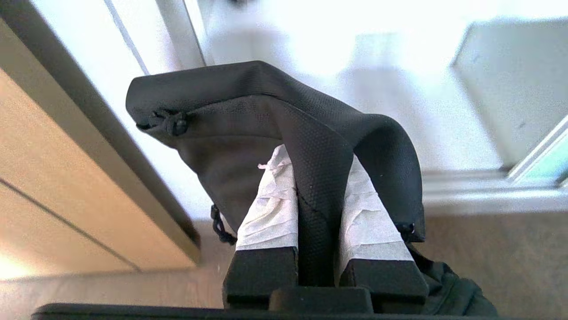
Prompt: Please report how much more distance separates the camera from the surface at 540,207 than from the surface at 96,254.
a: 13 cm
b: 19 cm
Response: a

Prompt: Order the surface at 84,87 and the surface at 23,235 by distance to the camera: which is closest?
a: the surface at 23,235
b: the surface at 84,87
Response: b

Prompt: The surface at 29,155 is how far from the camera?
a: 62 cm
b: 36 cm
c: 106 cm
Response: b

Prompt: Please report the distance between the lens and the surface at 538,214.
a: 118 cm
b: 49 cm
c: 76 cm
Response: c

Prompt: The surface at 162,224 to the surface at 540,207, how far?
a: 41 cm
b: 91 cm
c: 200 cm
d: 19 cm
Response: b

